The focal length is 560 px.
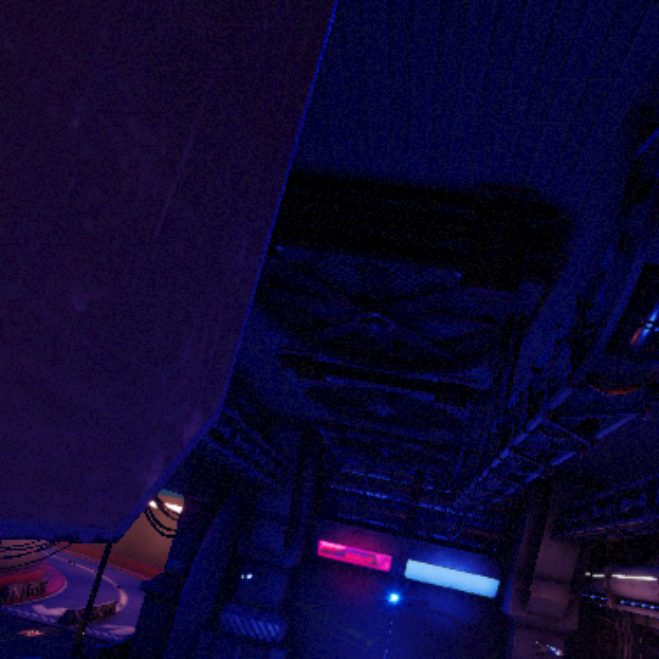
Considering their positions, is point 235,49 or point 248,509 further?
point 248,509

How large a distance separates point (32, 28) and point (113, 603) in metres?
43.3

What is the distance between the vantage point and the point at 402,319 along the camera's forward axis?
1045 centimetres

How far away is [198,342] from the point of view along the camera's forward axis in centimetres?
278

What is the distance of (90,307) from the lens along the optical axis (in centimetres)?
190

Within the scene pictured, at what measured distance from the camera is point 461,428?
50.2 ft

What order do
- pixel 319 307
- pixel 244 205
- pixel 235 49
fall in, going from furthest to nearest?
pixel 319 307 > pixel 244 205 > pixel 235 49

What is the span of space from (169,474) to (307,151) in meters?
6.43

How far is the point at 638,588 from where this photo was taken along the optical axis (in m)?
19.0

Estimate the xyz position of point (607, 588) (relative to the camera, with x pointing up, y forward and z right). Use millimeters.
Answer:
(-10671, 21598, 11420)

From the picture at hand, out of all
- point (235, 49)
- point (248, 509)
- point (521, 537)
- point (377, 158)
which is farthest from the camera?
point (248, 509)

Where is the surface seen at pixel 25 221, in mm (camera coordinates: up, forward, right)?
(277, 1580, -818)

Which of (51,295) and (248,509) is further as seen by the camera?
(248,509)

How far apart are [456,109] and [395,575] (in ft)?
83.6

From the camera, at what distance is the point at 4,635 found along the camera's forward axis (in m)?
26.8

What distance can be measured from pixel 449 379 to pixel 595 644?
2139cm

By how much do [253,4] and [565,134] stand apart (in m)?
5.11

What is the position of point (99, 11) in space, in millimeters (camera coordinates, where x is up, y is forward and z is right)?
(911, 1791, -672)

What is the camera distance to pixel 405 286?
9.72m

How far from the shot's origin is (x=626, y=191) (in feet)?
20.4

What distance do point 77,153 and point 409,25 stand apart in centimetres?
526

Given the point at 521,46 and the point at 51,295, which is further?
the point at 521,46

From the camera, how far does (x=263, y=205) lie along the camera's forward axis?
135 inches
